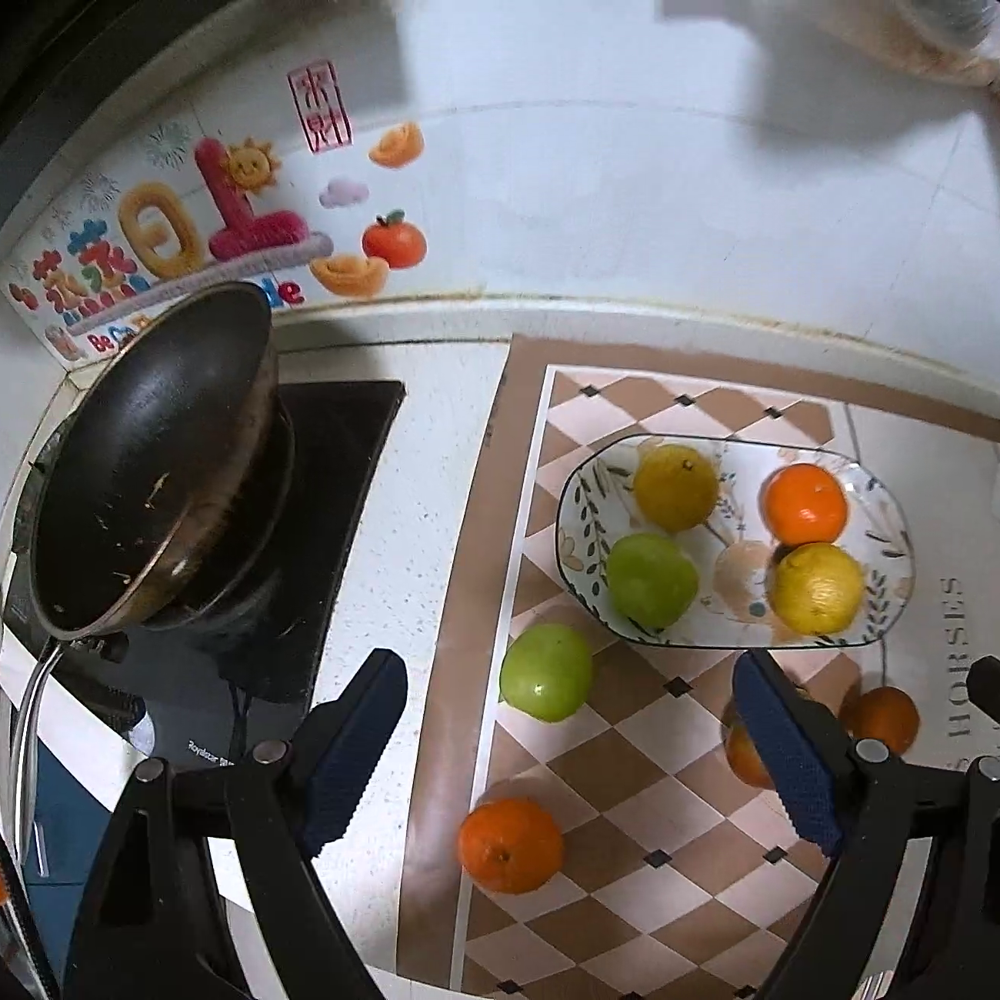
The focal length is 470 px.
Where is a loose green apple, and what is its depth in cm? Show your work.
Location: (547, 671)
Edges: (504, 654), (591, 686)
Span in pixels = √((591 − 504)² + (686 − 654)²) = 93 px
Actual span ≈ 5.4 cm
Depth = focal length × actual span ÷ span in pixels = 470 × 5.4 ÷ 93 = 27.3 cm
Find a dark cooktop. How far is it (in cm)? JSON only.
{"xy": [334, 478], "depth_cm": 37.2}
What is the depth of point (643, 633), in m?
0.290
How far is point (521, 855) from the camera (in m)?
0.215
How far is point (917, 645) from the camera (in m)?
0.294
